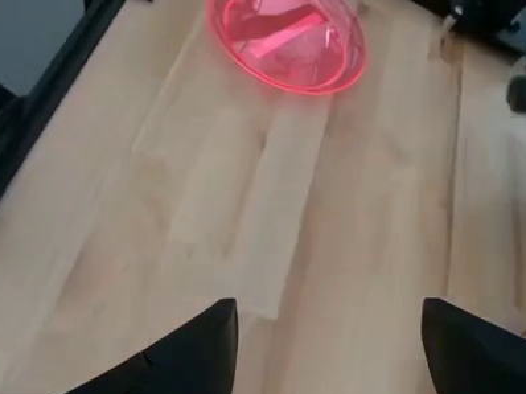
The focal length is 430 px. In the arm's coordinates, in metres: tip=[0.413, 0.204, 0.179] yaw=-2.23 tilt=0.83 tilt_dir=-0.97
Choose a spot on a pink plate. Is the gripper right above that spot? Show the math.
Pink plate: at (291, 39)
Spot straight below the gripper: (218, 384)
Error right in the picture ~ 0.044 m
Error up in the picture ~ 0.315 m
Picture right, in the arm's axes = (cos(yaw), sin(yaw)) = (cos(-2.23), sin(-2.23)) = (-0.612, -0.790)
Picture up, in the arm's axes = (-sin(yaw), cos(yaw)) = (0.790, -0.612)
Move = error right * picture right + error up * picture up = 0.044 * (-0.612, -0.790) + 0.315 * (0.790, -0.612) = (0.222, -0.228) m
Goal = tip + move = (0.413, 0.204) + (0.222, -0.228) = (0.635, -0.024) m
Distance to move = sqrt(0.222**2 + (-0.228)**2) = 0.318 m
Lined up (within 0.02 m)? 0.318 >= 0.02, so no
